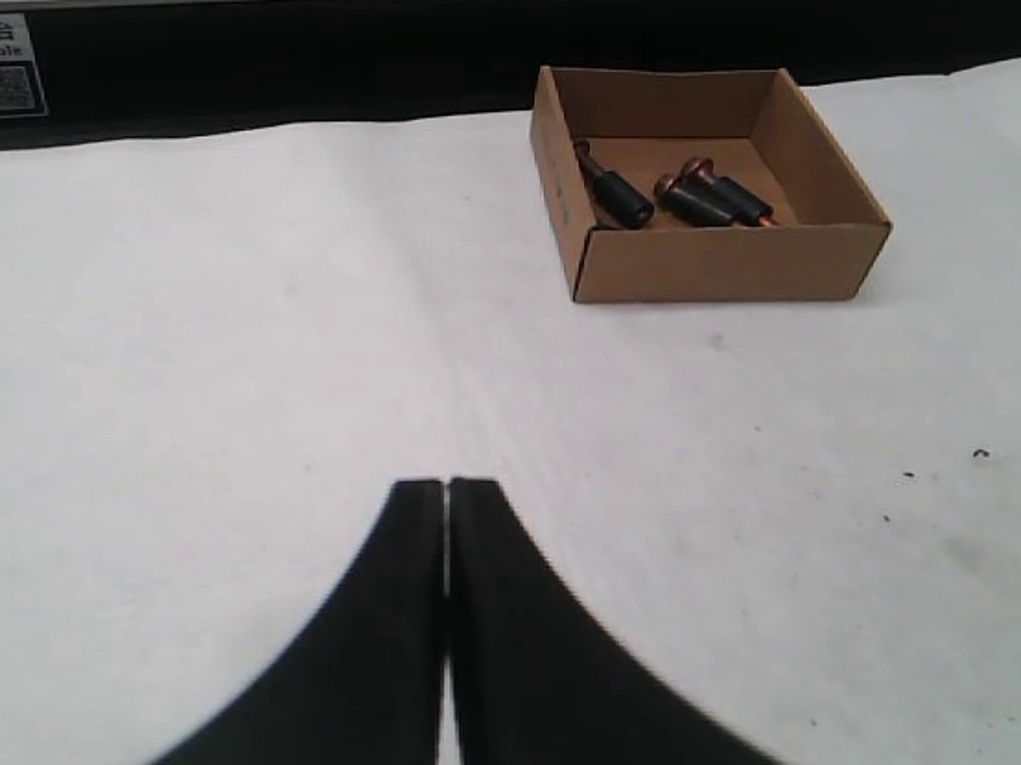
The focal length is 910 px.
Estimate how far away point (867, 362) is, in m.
0.439
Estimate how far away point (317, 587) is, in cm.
33.6
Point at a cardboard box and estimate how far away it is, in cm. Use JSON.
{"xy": [730, 264], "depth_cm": 44.3}
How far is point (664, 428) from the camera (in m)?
0.401
